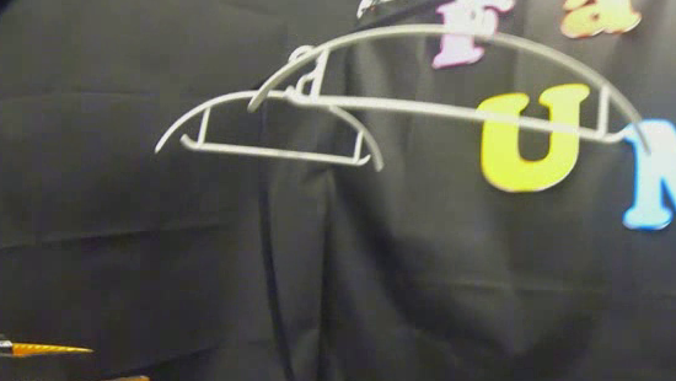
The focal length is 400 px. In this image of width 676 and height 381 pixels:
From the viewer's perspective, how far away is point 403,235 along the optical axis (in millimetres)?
1068

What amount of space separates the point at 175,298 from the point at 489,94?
1.028 metres

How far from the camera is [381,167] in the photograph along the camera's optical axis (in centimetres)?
112.1

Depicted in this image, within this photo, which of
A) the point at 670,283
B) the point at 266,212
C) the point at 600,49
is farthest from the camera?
the point at 266,212

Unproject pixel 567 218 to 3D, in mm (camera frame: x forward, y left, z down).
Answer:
(795, -523, 60)

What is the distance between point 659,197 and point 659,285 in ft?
0.765

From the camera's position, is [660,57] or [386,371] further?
[386,371]

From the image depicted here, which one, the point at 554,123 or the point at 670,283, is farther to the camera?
the point at 554,123

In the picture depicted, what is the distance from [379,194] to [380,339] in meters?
0.468

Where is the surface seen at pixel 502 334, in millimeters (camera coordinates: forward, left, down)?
(837, -389, 400)

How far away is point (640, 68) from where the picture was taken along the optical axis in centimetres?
73.4

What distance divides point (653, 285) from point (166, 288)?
1173 millimetres

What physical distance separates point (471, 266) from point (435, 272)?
10.1cm

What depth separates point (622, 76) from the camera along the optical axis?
76.4 centimetres

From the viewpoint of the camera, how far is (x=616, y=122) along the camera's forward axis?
2.486 feet

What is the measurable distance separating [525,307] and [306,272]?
2.113 ft

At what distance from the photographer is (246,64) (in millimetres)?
1155

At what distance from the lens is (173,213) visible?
3.222ft

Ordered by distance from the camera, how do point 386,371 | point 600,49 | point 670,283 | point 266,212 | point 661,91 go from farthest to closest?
point 266,212 → point 386,371 → point 600,49 → point 661,91 → point 670,283

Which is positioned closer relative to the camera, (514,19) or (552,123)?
(552,123)

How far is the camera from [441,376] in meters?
0.914

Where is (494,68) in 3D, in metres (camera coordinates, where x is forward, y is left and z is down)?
(1.022, -0.405, -0.413)

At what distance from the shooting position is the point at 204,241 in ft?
3.369
